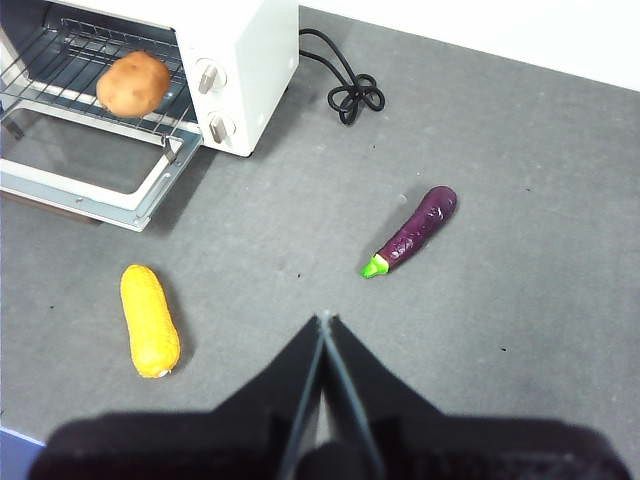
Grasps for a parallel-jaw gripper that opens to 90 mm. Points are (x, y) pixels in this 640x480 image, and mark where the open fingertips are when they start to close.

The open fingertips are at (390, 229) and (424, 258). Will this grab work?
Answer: Yes

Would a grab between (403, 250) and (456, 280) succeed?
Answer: No

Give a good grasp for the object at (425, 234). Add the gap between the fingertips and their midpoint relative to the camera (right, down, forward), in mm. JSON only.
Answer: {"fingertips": [[395, 227], [429, 251]], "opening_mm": 53, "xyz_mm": [106, 1, 567]}

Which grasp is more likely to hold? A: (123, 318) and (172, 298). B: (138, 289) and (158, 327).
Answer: A

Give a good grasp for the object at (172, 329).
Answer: [[122, 332], [181, 311]]

